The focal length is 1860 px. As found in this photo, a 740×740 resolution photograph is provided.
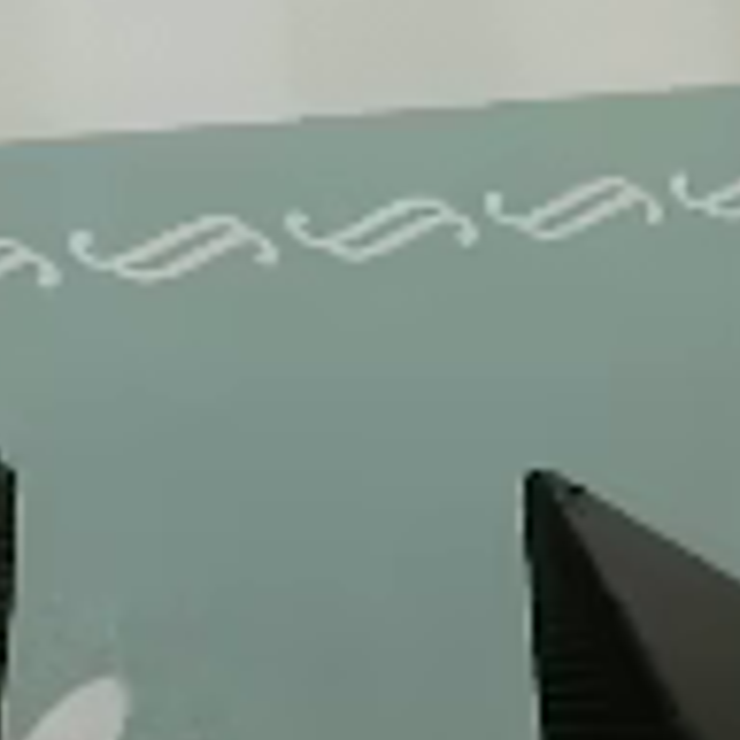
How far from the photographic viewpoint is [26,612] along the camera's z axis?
0.282 meters

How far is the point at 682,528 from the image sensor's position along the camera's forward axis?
0.326 m

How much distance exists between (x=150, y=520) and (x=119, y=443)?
13mm

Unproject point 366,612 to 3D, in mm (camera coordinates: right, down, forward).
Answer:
(-1, 39, 305)

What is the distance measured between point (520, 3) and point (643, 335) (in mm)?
61

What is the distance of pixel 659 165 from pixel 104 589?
0.116 metres

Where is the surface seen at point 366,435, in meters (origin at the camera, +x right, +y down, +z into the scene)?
(-0.001, 0.011, 0.300)

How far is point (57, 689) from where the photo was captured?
286 mm

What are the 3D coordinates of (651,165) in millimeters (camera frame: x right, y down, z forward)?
(47, -35, 313)

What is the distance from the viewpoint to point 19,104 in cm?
27.0

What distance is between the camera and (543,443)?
313 millimetres

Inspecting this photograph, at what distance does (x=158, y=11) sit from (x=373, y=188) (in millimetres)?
45

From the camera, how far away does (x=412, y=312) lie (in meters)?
0.300

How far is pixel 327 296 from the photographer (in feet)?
0.964

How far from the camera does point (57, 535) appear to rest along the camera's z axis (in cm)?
28.2

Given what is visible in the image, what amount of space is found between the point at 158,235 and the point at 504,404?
0.067 m

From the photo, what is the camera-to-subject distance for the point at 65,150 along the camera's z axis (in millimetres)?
274

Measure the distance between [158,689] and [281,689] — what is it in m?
0.021
